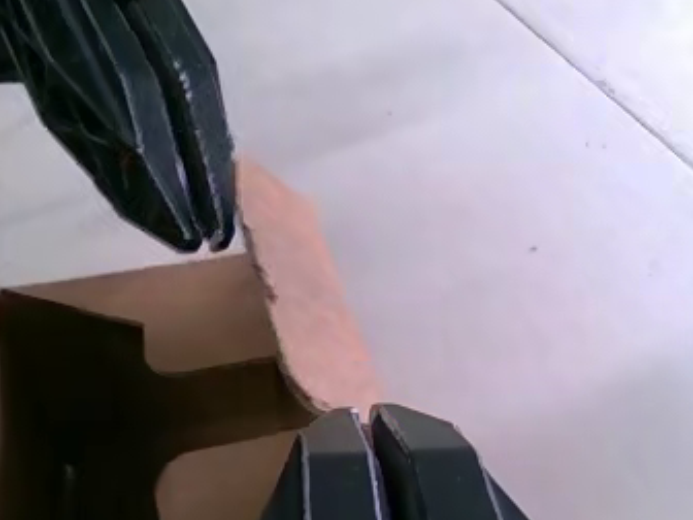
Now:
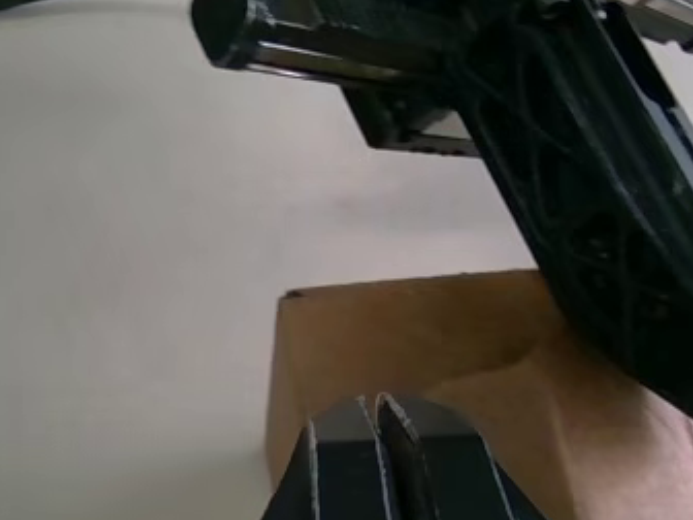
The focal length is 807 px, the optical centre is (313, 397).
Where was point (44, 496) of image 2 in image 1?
out of view
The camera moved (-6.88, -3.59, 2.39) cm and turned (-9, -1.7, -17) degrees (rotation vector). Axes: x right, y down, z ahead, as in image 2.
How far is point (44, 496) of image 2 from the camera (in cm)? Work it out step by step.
Match in image 1: out of view, so can't triangulate
Depth ≈ 17.6 cm
